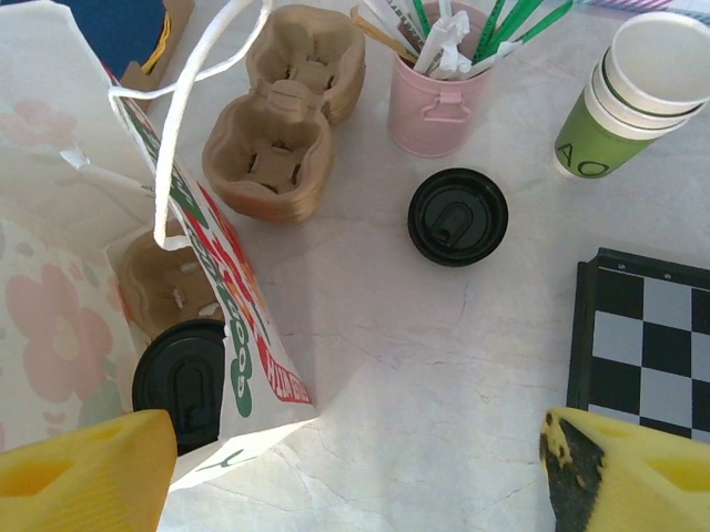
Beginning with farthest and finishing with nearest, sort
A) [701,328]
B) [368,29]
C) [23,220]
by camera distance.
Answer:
1. [701,328]
2. [368,29]
3. [23,220]

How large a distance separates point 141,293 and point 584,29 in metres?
0.580

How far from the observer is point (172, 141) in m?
0.116

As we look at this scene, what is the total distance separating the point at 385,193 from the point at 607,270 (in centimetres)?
22.1

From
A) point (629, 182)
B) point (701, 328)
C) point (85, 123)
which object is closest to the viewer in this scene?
point (85, 123)

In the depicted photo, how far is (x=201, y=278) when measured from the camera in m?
0.429

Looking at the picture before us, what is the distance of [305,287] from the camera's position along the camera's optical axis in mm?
428

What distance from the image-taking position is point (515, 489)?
36.6 centimetres

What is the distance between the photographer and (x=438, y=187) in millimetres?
418

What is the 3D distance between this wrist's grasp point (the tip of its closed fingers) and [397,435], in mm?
314

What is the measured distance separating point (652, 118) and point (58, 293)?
45.7cm

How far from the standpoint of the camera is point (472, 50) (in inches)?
16.26

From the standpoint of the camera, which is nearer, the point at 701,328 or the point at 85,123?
the point at 85,123

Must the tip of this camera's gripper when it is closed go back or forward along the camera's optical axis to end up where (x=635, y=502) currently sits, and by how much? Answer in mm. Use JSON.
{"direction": "back", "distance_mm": 29}

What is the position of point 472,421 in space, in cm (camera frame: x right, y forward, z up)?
(10.8, 38.5, -13.7)

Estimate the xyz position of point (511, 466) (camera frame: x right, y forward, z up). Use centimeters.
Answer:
(14.0, 37.3, -17.1)

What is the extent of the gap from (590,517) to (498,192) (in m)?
0.355

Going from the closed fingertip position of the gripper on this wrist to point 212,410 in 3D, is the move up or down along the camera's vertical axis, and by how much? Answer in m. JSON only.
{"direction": "down", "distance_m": 0.055}

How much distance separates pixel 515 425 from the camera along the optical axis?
1.259ft

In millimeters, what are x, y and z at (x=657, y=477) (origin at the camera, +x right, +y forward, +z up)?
(45, 63, -30)

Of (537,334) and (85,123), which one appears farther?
(537,334)

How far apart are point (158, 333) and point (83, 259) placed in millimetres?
84

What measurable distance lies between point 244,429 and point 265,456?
24.2cm

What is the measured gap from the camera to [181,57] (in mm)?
520

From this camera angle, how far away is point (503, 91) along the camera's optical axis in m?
0.496

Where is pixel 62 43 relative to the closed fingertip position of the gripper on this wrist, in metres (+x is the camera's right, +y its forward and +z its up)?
(-0.138, 0.112, 0.141)

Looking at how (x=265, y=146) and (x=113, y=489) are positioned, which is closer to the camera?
(x=113, y=489)
